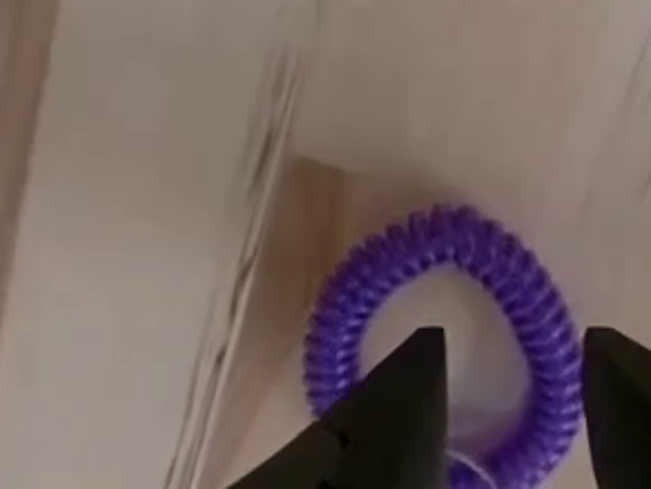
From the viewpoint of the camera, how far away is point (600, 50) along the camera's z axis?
0.11 metres

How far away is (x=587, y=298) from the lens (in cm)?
11.7

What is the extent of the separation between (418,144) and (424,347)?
0.04 metres

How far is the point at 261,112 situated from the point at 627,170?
2.42 inches

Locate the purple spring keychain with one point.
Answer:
[449, 340]

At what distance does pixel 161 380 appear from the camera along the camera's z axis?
0.462ft

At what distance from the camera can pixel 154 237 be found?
0.440 feet

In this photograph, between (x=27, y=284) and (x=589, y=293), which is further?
(x=27, y=284)

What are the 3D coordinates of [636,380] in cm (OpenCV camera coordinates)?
(3.6, 1.6, 7.9)

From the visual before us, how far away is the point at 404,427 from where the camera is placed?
72mm

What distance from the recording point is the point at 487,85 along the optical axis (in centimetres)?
11.4

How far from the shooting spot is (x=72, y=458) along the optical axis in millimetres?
150

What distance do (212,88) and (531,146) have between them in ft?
0.18

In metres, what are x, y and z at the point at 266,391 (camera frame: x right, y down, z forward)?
(-0.010, 0.027, 0.136)

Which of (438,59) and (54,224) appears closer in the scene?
(438,59)

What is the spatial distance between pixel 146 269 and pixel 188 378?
0.85 inches

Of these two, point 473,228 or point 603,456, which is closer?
point 603,456

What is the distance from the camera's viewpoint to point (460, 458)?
125mm
